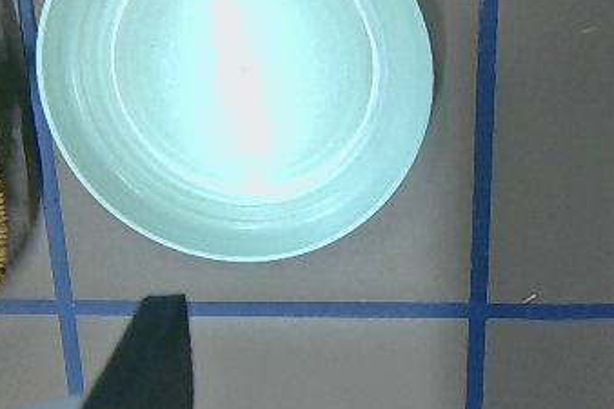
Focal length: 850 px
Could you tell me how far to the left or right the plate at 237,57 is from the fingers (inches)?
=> 3.6 in left.
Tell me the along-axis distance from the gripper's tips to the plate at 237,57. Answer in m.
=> 0.281 m.
